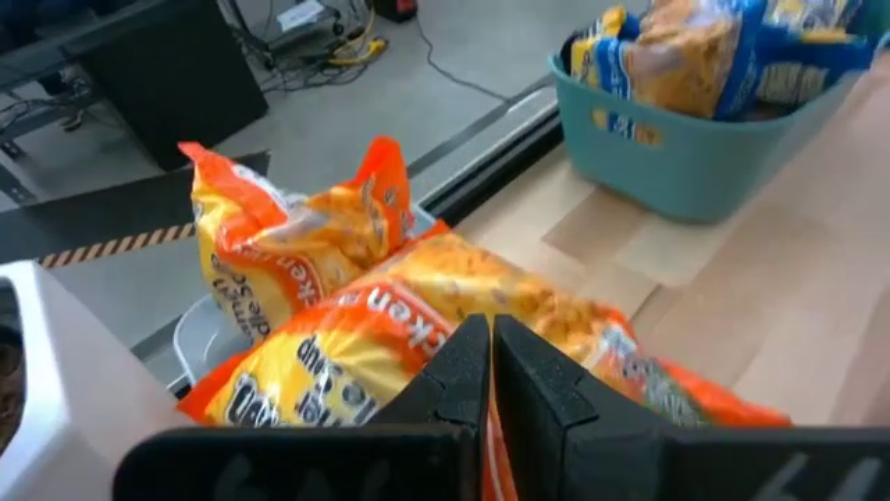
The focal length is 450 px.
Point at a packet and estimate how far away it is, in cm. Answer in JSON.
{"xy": [285, 244], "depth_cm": 16.5}
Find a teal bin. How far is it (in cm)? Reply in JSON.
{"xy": [690, 176], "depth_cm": 24.4}
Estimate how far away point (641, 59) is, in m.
0.220
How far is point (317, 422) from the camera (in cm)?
11.7
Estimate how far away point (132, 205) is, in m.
1.950
